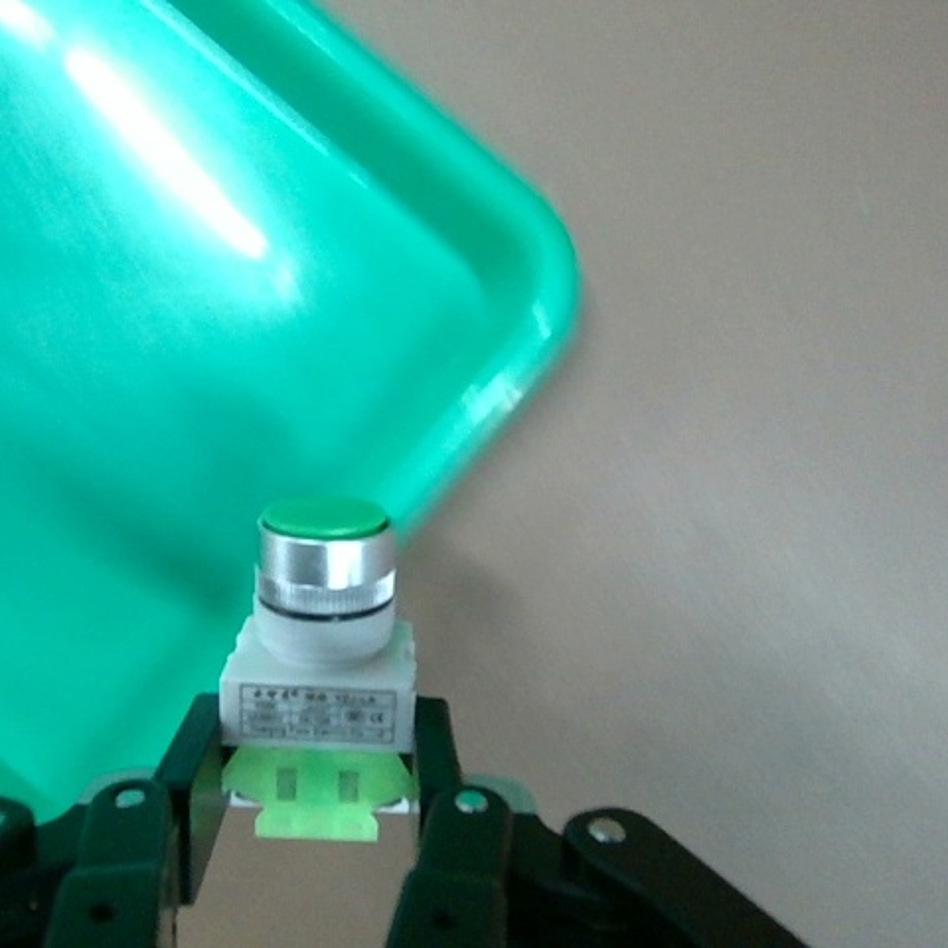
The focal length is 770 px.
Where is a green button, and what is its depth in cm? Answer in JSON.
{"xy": [311, 518], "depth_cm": 14.6}
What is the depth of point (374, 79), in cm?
19.1
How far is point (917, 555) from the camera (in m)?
0.22
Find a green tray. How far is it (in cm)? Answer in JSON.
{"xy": [99, 277], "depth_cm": 21.9}
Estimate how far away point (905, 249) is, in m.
0.21
